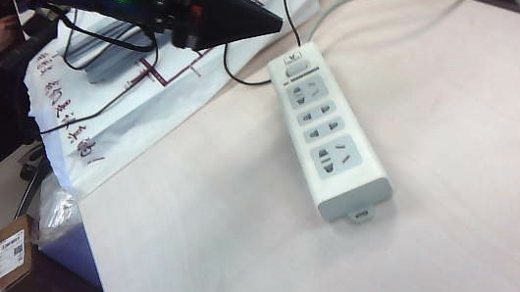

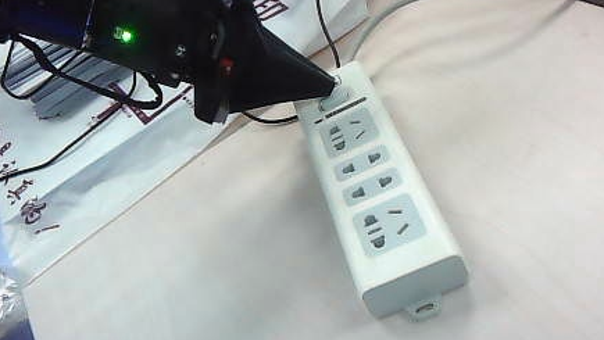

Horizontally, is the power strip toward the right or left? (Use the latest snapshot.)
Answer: right
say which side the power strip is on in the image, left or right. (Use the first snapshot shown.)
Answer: right
